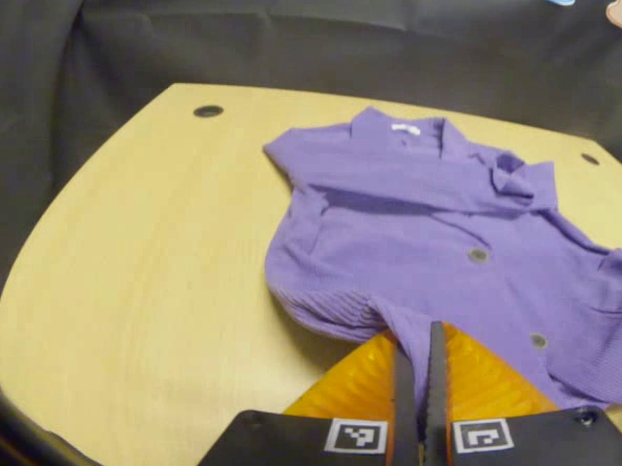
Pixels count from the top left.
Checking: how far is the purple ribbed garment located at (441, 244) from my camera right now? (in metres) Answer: Depth: 0.336 metres.
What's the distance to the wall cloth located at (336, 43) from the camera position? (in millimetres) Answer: 648 millimetres.
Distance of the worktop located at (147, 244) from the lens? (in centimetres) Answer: It's roughly 34.0 centimetres from the lens.
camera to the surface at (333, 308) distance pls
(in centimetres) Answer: 17.9 centimetres from the camera.
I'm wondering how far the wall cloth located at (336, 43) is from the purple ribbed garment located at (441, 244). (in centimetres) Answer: Just about 59.3 centimetres.
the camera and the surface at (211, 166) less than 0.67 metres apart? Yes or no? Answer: yes
